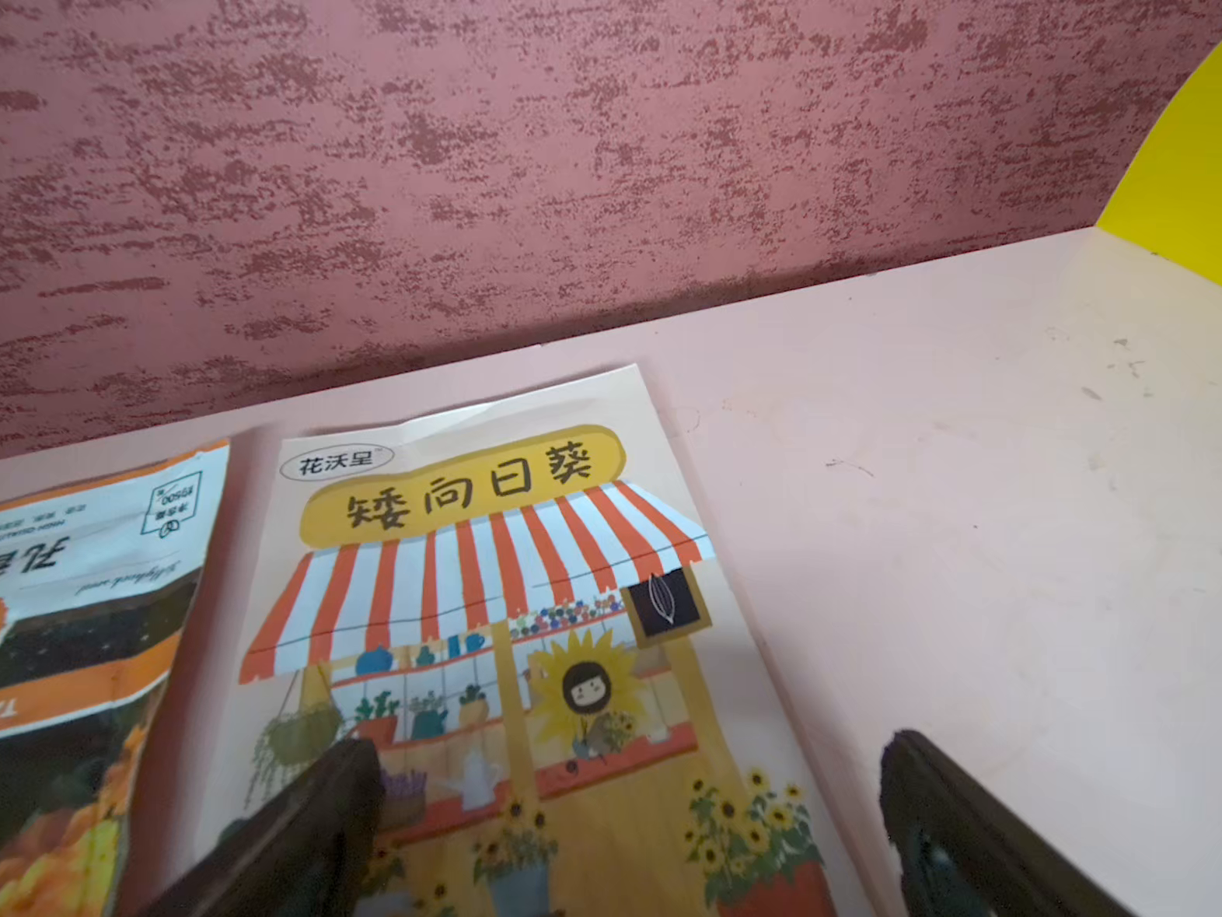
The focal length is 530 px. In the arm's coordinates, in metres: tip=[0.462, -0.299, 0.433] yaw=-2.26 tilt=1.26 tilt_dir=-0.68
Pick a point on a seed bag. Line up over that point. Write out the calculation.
Seed bag: pixel (501, 647)
Spot straight below the gripper: (629, 777)
Offset right in the image: about -0.029 m
Offset up in the image: about 0.024 m
Image right, in the arm's axes = (cos(yaw), sin(yaw)) = (cos(-2.26), sin(-2.26)) = (-0.636, -0.772)
Image up, in the arm's axes = (-sin(yaw), cos(yaw)) = (0.772, -0.636)
Move = offset right * image right + offset up * image up = -0.029 * (-0.636, -0.772) + 0.024 * (0.772, -0.636) = (0.037, 0.007) m
New position = tip + move = (0.462, -0.299) + (0.037, 0.007) = (0.499, -0.292) m
Length of the move = sqrt(0.037^2 + 0.007^2) = 0.038 m
Lined up before the move (within 0.02 m)? 0.038 >= 0.02, so no
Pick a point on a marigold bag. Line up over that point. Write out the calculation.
Marigold bag: pixel (8, 647)
Spot straight below the gripper: (629, 777)
Offset right in the image: about -0.140 m
Offset up in the image: about 0.024 m
Image right, in the arm's axes = (cos(yaw), sin(yaw)) = (cos(-2.26), sin(-2.26)) = (-0.636, -0.772)
Image up, in the arm's axes = (-sin(yaw), cos(yaw)) = (0.772, -0.636)
Move = offset right * image right + offset up * image up = -0.140 * (-0.636, -0.772) + 0.024 * (0.772, -0.636) = (0.108, 0.093) m
New position = tip + move = (0.462, -0.299) + (0.108, 0.093) = (0.570, -0.206) m
Length of the move = sqrt(0.108^2 + 0.093^2) = 0.143 m
Lined up before the move (within 0.02 m)? 0.143 >= 0.02, so no
